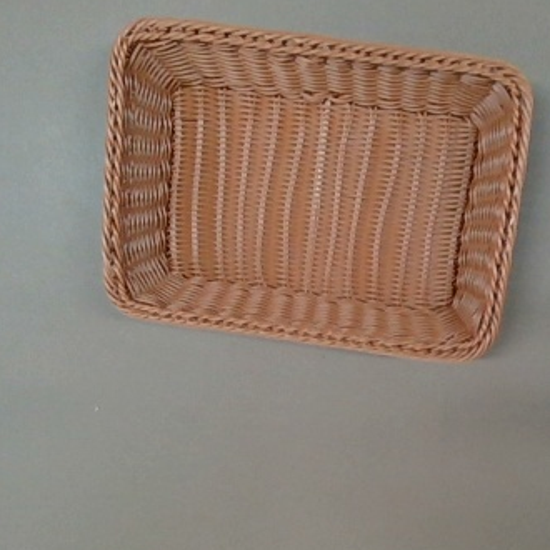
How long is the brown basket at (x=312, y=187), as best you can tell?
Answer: 34 cm
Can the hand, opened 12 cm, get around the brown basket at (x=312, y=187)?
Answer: nope
